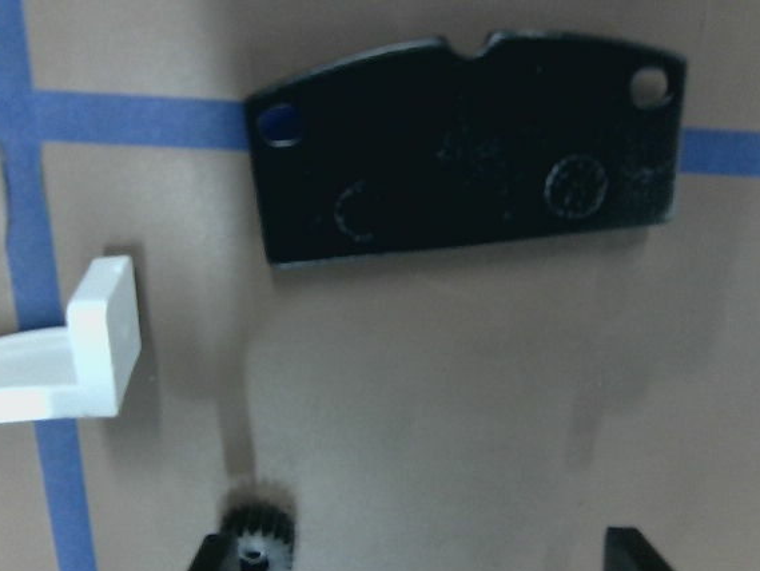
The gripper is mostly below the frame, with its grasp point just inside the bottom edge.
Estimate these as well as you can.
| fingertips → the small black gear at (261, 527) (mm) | 41 |
